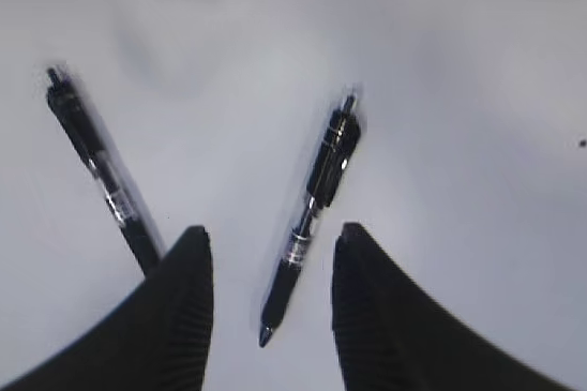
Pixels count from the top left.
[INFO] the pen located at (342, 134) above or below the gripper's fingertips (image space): Above
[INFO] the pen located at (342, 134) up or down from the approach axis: Down
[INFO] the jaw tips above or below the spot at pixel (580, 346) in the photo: Above
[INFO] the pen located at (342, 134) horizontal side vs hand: Right
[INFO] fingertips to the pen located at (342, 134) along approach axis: 12.0 centimeters
